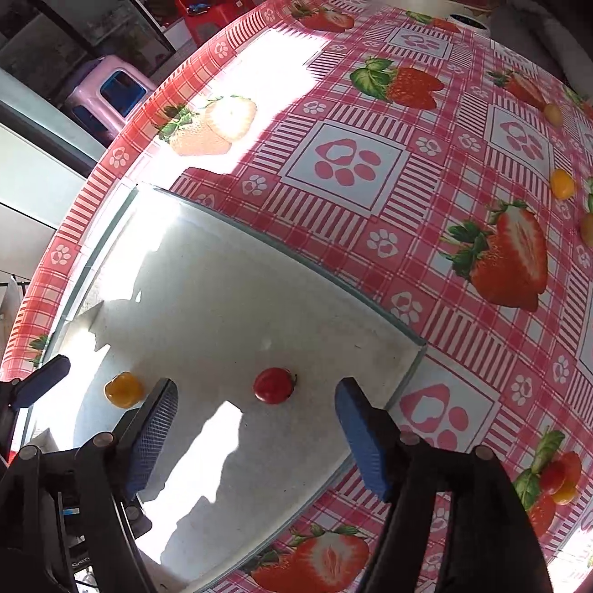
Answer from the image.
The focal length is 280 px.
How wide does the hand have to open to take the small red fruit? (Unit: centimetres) 2 centimeters
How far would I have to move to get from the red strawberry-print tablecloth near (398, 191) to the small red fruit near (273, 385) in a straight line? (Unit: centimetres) 14 centimeters
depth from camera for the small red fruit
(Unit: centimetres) 14 centimeters
